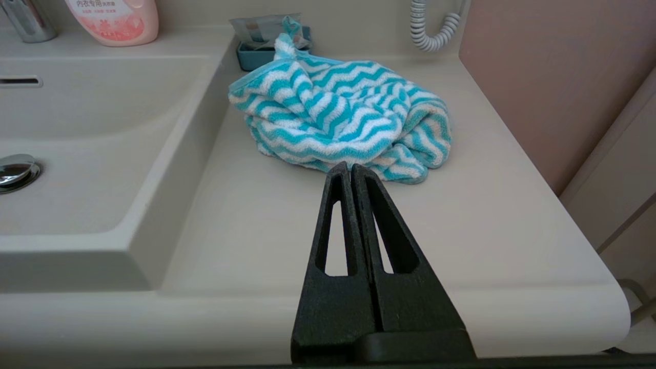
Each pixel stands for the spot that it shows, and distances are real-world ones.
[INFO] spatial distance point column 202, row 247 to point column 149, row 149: 22 centimetres.
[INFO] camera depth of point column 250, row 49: 49 centimetres.
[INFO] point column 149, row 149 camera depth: 46 centimetres.
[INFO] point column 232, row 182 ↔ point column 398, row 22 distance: 35 centimetres.
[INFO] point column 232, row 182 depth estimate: 37 centimetres.
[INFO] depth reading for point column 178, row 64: 44 centimetres.
